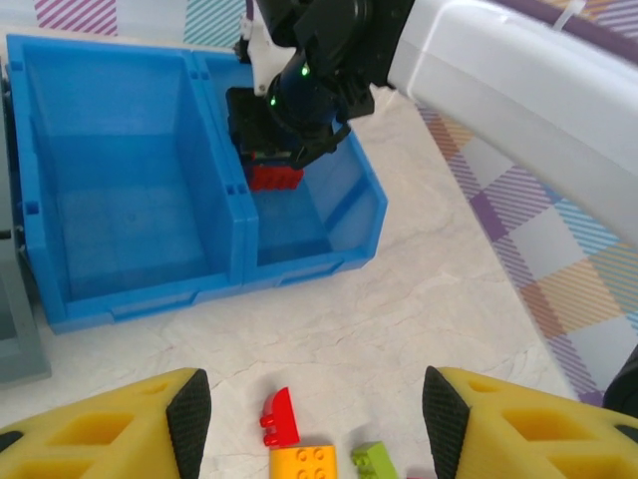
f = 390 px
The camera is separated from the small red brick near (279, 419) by 33.8 cm.
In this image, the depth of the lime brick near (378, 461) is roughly 35.2 cm.
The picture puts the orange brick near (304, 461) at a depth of 33.8 cm.
